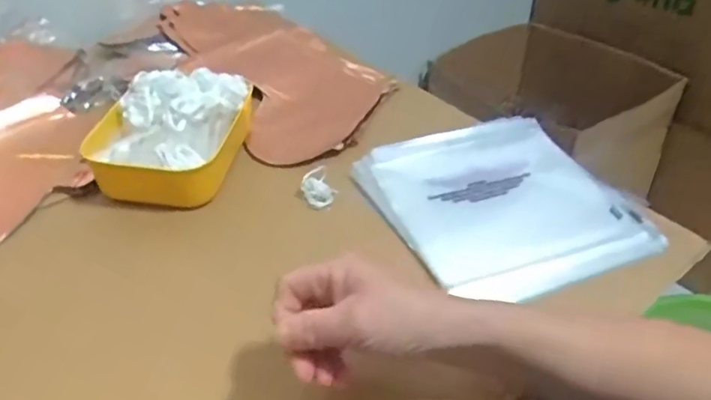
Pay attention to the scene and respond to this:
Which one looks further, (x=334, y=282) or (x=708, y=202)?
(x=708, y=202)

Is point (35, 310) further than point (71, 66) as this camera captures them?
No

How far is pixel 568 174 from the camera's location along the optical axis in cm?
61.9

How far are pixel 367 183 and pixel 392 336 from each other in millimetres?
268

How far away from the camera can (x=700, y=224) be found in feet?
6.061

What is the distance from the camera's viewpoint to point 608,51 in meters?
1.521

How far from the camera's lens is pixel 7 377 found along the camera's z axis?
48.1 cm

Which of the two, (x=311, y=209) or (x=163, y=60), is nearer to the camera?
(x=311, y=209)

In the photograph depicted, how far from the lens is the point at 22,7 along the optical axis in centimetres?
84.2

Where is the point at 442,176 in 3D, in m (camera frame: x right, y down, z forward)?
(0.090, -0.024, 0.618)

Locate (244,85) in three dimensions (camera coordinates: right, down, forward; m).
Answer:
(-0.124, -0.129, 0.670)

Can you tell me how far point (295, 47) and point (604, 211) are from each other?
47.3 centimetres

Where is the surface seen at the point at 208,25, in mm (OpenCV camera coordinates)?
(-221, -263, 900)

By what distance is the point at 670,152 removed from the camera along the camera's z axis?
5.401 ft

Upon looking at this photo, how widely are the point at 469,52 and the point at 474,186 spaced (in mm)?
1015

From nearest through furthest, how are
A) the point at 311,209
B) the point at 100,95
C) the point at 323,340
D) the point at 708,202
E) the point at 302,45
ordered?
1. the point at 323,340
2. the point at 311,209
3. the point at 100,95
4. the point at 302,45
5. the point at 708,202

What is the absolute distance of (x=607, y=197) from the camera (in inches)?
23.24

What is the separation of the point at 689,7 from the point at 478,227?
1.263 meters

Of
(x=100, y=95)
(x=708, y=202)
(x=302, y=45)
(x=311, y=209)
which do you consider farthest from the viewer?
(x=708, y=202)

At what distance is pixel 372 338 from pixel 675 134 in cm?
147.7

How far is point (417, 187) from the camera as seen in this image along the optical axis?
60.0cm

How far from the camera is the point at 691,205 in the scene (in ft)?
5.907

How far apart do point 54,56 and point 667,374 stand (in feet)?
2.592
